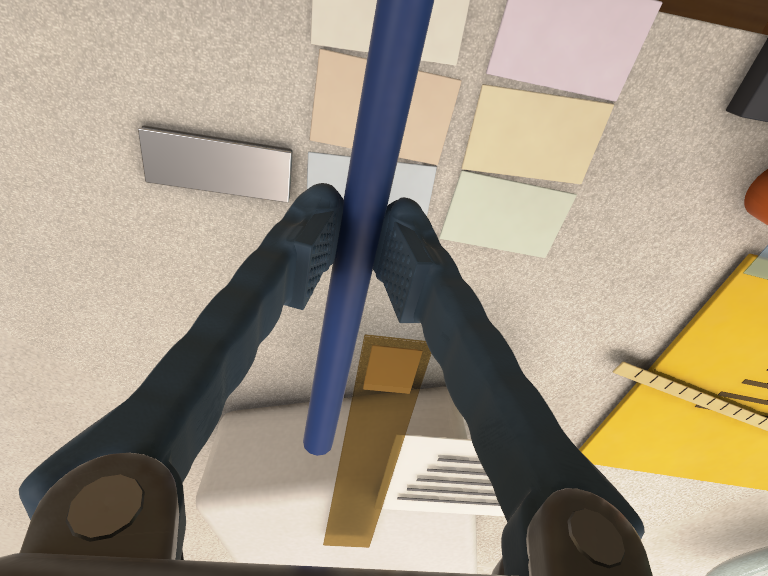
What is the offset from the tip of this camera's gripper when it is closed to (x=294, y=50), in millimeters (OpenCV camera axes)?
(-62, -168, 186)

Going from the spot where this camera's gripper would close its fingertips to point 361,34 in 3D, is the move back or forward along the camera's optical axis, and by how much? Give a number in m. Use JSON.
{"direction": "forward", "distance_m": 0.179}

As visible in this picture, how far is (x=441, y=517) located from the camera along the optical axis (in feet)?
1.708

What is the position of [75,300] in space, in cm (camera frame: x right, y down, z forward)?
(-34.2, 1.4, 49.6)

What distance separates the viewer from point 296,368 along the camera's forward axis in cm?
56.8

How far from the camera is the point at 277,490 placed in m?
0.495

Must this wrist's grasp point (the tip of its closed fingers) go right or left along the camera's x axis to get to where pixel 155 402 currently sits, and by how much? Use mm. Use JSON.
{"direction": "left", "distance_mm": 32}

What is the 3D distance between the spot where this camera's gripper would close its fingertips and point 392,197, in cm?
26.8

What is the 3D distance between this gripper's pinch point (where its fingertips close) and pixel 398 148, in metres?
0.039

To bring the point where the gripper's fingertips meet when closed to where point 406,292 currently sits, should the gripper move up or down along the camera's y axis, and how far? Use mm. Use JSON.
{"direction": "down", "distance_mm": 25}

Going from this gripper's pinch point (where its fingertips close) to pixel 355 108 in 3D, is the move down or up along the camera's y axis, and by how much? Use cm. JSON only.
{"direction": "up", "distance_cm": 13.2}

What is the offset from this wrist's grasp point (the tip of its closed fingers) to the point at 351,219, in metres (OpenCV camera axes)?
(-0.002, -0.001, -0.017)

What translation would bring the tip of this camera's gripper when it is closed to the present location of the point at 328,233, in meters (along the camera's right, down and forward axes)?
(-0.010, 0.004, -0.019)

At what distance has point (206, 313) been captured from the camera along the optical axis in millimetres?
103

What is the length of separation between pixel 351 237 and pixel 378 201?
0.055 ft

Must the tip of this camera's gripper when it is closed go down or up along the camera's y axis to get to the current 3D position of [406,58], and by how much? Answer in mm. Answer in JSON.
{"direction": "up", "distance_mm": 43}

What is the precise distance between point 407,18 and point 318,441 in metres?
0.188

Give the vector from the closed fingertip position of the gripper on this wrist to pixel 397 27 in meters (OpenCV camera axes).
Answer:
(0.014, -0.049, -0.051)

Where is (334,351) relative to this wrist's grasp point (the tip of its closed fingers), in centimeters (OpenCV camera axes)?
(-1.1, 5.0, 1.7)
